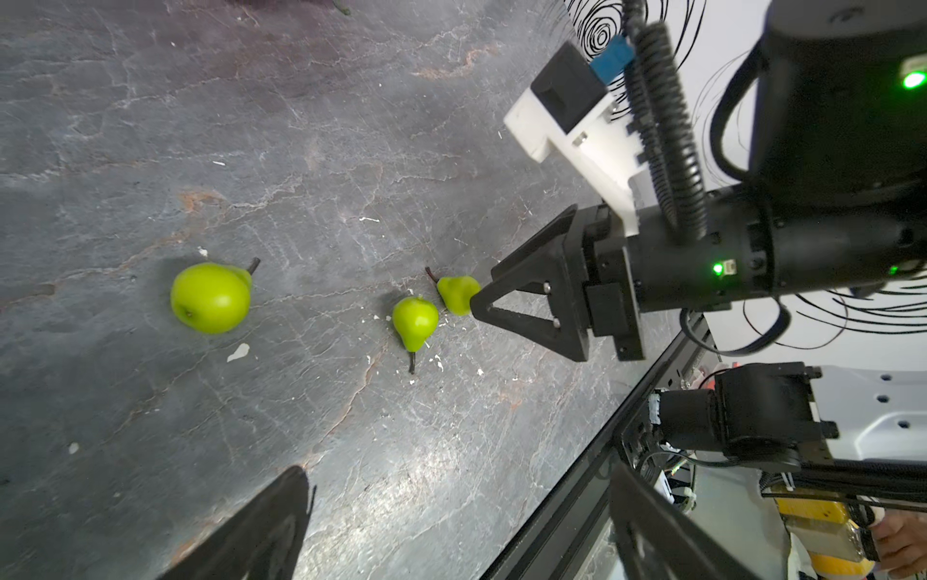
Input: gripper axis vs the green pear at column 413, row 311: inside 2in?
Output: yep
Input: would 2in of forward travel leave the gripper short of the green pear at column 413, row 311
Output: yep
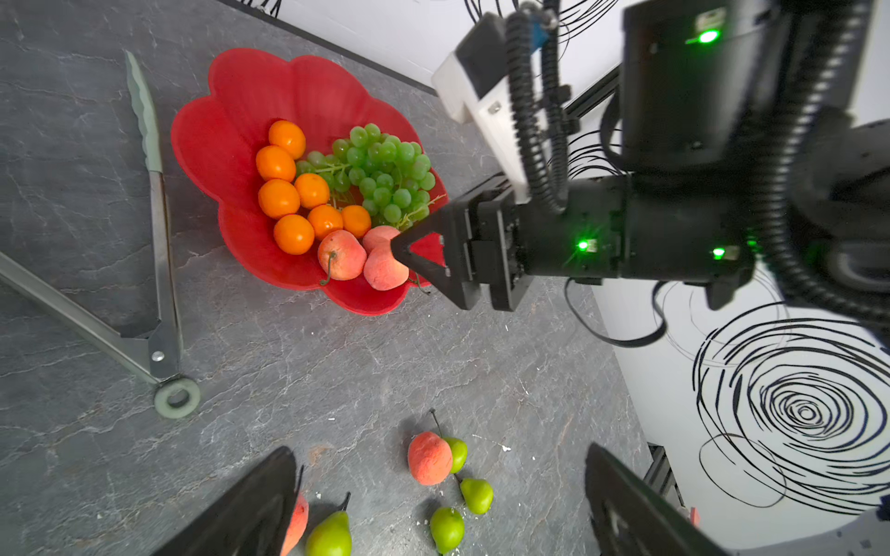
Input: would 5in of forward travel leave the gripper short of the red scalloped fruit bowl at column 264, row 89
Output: yep
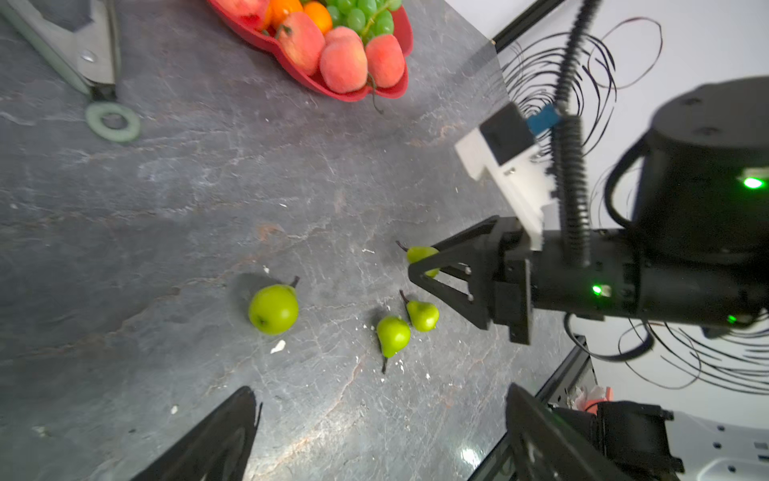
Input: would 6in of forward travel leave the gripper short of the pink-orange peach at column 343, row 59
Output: yep
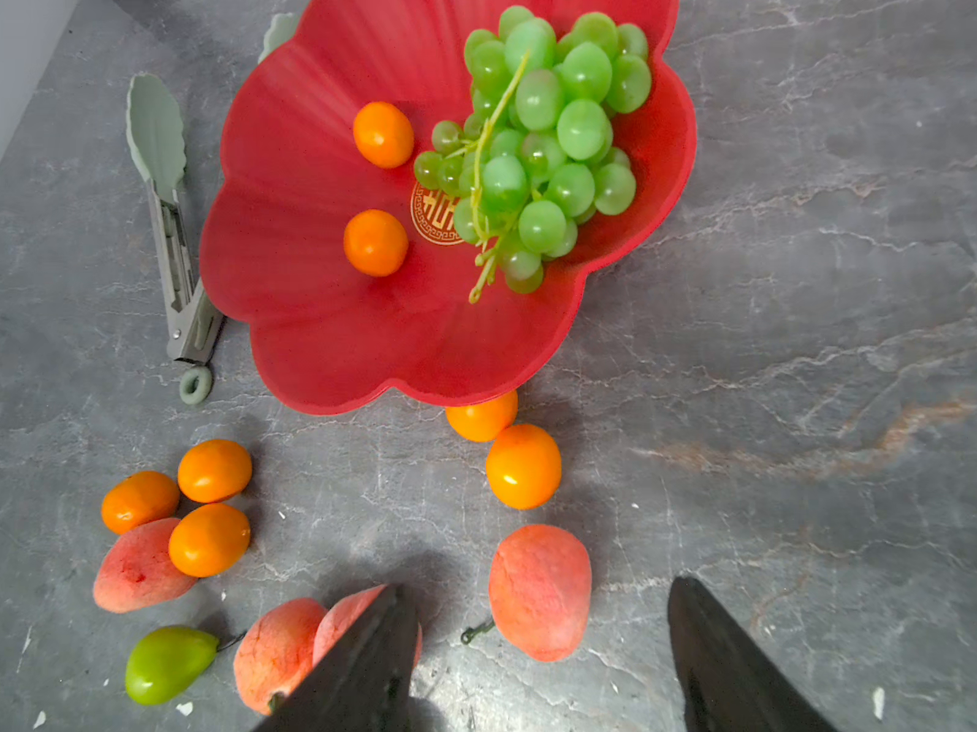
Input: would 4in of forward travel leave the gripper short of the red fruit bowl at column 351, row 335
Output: yep
